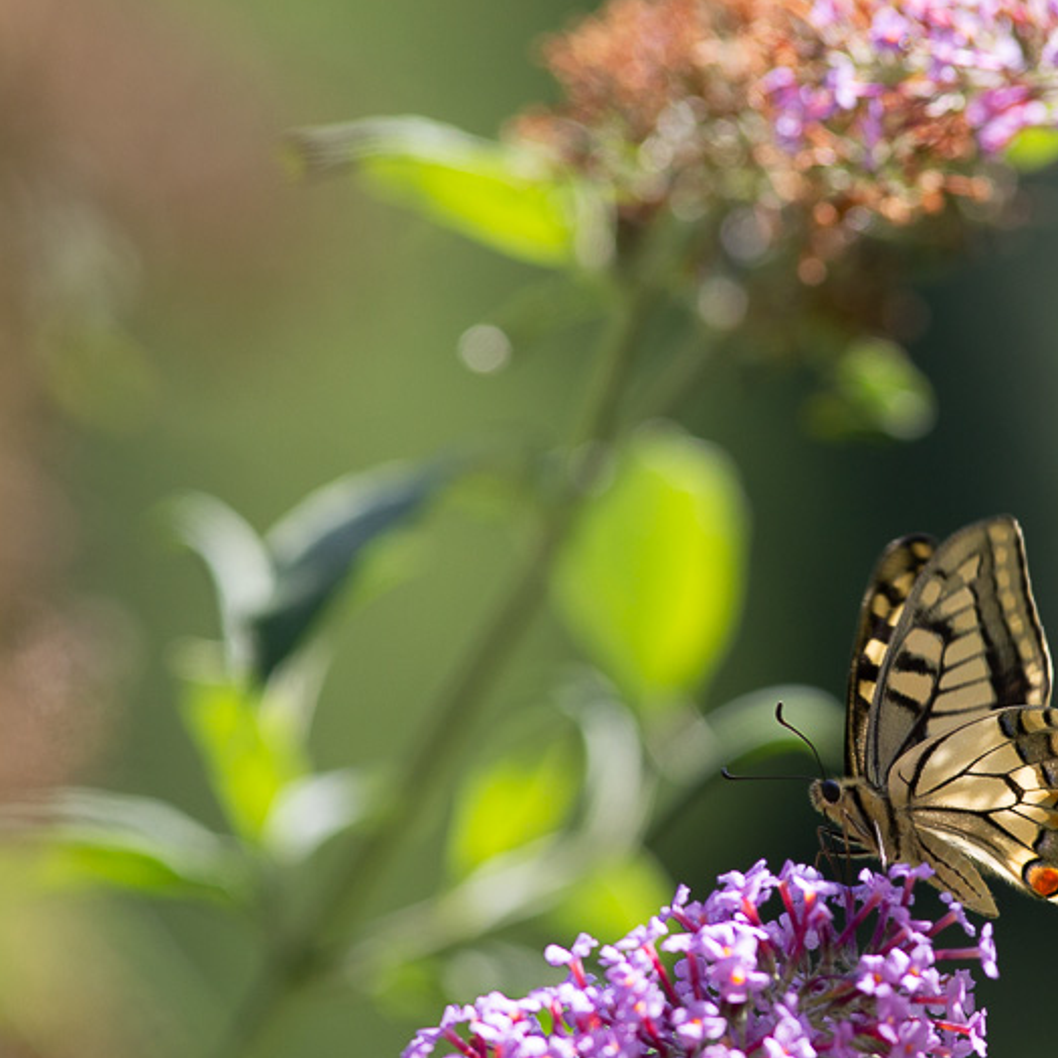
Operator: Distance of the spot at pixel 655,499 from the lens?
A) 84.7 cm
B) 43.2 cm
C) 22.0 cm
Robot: B
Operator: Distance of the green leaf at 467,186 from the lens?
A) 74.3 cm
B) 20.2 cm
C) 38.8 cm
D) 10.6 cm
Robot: C
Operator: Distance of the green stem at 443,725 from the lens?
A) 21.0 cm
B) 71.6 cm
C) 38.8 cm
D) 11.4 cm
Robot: C
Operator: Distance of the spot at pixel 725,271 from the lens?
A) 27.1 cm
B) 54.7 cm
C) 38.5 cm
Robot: C
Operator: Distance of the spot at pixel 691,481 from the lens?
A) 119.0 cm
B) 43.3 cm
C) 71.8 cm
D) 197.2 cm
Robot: B
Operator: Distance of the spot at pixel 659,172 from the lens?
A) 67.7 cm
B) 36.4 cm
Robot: B
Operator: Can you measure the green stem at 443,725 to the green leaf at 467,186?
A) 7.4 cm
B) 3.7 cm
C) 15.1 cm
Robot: A
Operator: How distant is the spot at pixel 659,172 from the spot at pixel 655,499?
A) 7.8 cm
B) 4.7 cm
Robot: A
